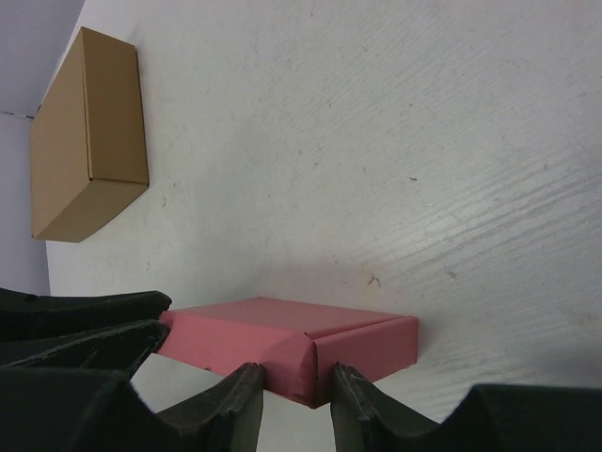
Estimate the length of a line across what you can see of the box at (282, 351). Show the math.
Real span ≈ 12.6 cm
Endpoints: (168, 337), (407, 368)
Span in pixels = √((407 − 168)² + (368 − 337)²) = 241 px
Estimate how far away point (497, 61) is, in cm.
16.6
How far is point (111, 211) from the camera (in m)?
0.453
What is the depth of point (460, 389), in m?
0.175
